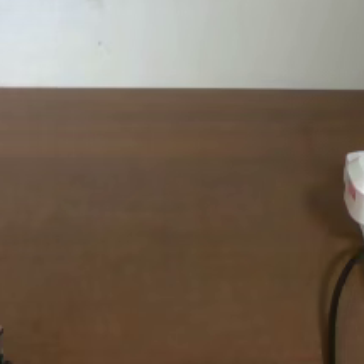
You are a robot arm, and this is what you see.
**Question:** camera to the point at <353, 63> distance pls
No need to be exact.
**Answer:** Roughly 60 cm

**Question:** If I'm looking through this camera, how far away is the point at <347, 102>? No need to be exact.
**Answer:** Roughly 59 cm

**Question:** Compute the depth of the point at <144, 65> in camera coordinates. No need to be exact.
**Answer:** Roughly 61 cm

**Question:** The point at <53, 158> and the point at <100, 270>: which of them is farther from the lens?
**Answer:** The point at <53, 158>

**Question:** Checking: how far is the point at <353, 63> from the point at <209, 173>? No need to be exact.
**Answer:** Roughly 25 cm

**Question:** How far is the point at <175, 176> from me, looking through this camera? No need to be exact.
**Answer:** Roughly 47 cm

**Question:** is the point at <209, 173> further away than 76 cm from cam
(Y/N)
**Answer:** N

